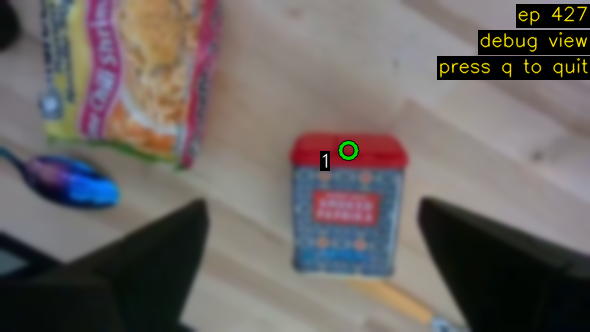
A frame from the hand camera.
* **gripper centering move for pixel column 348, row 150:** 2 cm to the right, 0 cm up.
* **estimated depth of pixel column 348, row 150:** 17 cm.
